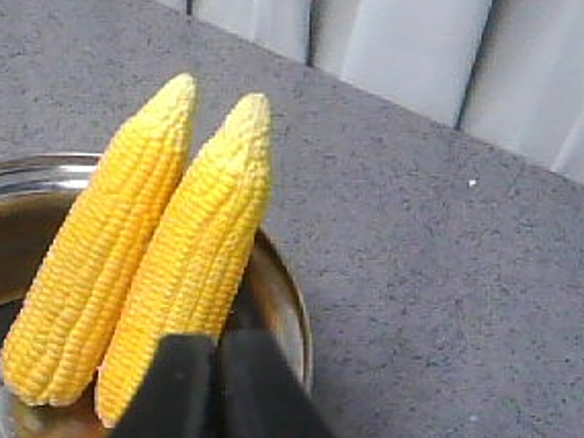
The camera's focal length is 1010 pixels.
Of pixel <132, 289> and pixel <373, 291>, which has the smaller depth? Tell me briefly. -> Pixel <132, 289> is closer.
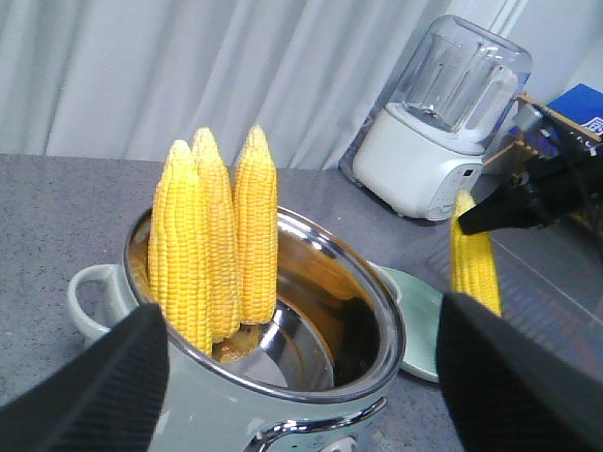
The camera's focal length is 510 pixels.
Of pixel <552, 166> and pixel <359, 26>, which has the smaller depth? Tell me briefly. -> Pixel <552, 166> is closer.
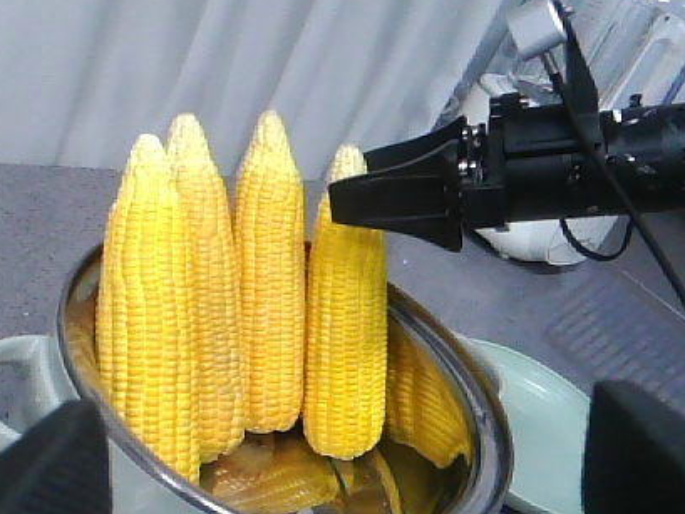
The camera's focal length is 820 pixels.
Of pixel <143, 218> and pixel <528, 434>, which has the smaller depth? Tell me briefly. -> Pixel <143, 218> is closer.
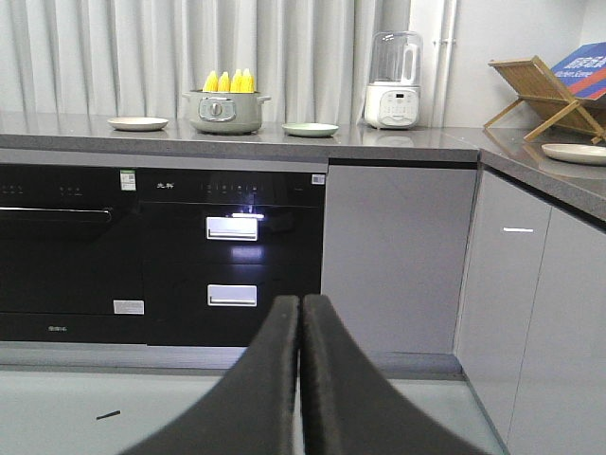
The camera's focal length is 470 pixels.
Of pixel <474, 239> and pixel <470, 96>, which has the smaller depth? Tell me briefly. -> Pixel <474, 239> is closer.
